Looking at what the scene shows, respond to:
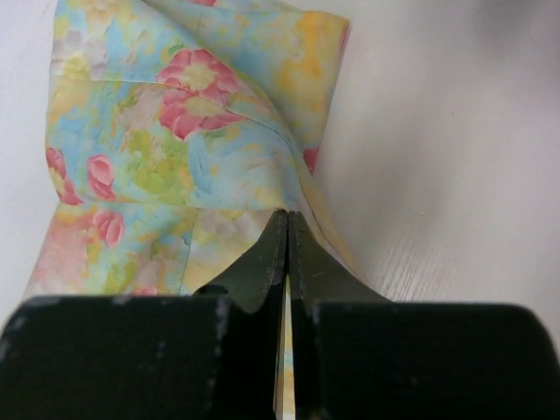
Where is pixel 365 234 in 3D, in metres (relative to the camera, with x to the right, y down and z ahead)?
(0.063, 0.017, 0.272)

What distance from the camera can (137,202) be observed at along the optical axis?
21.9 cm

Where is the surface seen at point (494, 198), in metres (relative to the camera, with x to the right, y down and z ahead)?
(0.155, -0.008, 0.263)

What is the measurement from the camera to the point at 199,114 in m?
0.207

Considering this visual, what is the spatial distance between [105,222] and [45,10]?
24.8 cm

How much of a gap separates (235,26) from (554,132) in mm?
244

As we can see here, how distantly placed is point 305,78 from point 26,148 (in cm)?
25.1

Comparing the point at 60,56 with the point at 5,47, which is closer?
the point at 60,56

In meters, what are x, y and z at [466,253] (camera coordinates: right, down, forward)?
(0.134, 0.031, 0.261)

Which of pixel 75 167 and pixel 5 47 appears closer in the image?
pixel 75 167

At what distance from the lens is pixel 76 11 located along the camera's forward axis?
0.238 m

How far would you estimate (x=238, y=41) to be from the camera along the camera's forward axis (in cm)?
25.7

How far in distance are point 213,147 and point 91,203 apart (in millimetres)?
92

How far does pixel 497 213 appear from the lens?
0.858ft

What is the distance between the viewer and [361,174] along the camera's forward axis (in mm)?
279

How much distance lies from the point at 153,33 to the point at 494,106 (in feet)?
0.806

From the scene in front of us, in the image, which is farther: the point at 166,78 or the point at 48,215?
the point at 48,215

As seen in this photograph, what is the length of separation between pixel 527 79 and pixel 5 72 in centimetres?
44.2

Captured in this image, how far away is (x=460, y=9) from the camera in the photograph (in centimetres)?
28.2

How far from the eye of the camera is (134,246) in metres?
0.214

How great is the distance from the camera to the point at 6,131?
32.8cm
